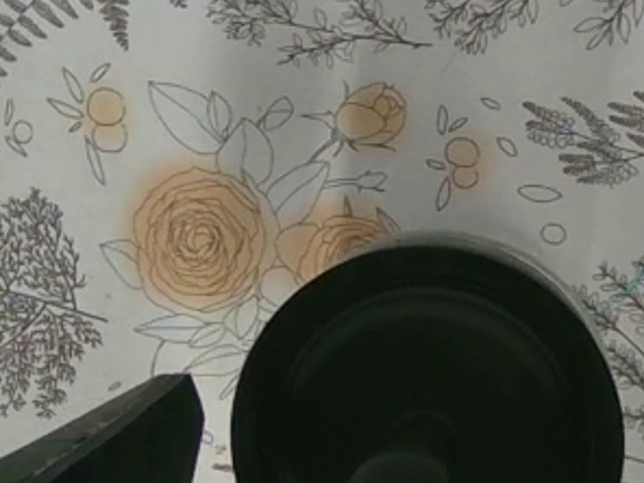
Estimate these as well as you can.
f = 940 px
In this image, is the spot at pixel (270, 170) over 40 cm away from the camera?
nope
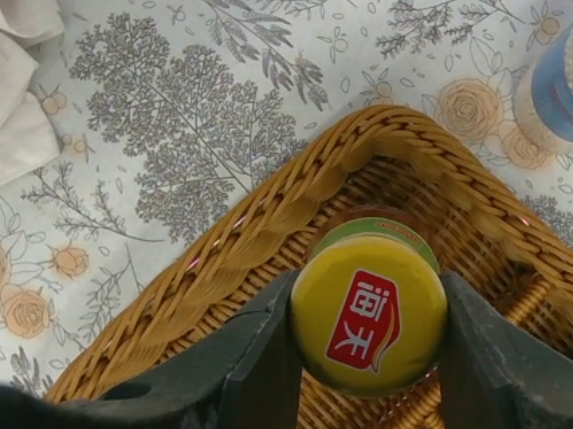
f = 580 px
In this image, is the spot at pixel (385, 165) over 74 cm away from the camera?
nope
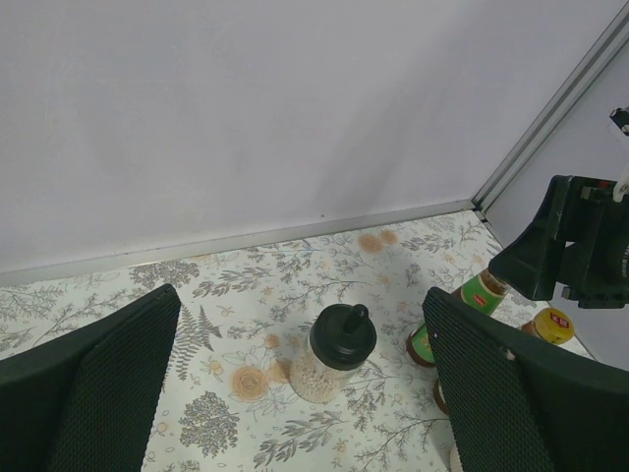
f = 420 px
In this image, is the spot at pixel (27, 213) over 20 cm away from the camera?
yep
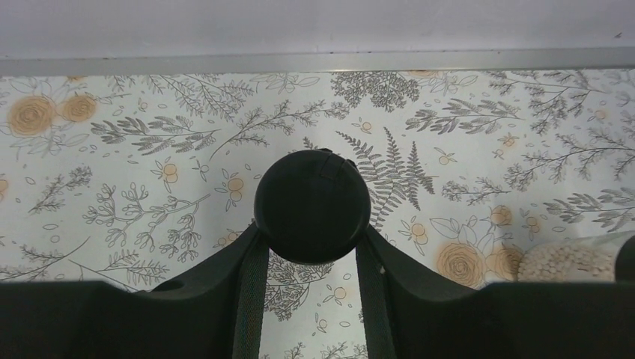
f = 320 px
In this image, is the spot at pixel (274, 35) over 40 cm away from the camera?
nope
